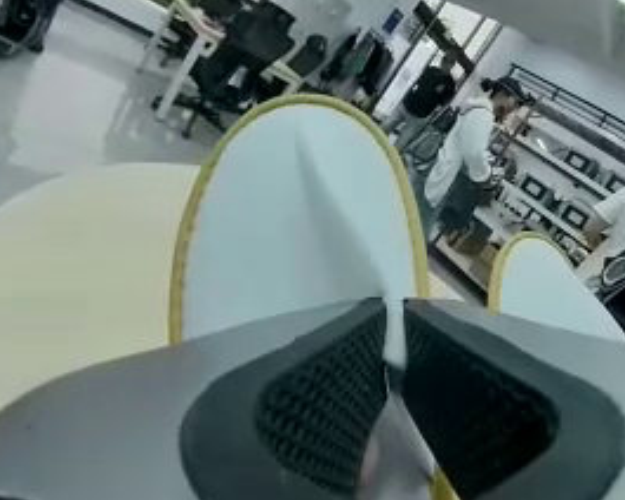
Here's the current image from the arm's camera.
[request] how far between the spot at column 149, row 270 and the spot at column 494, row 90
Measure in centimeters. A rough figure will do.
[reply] About 216 cm.
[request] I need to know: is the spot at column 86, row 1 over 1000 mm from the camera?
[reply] Yes.
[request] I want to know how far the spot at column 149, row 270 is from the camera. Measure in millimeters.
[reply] About 462 mm.
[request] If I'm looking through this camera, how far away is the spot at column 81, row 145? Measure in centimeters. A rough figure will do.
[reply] About 179 cm.
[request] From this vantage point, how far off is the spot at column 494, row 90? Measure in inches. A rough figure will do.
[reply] About 73 in.
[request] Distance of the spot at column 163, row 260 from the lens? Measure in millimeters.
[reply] About 490 mm.
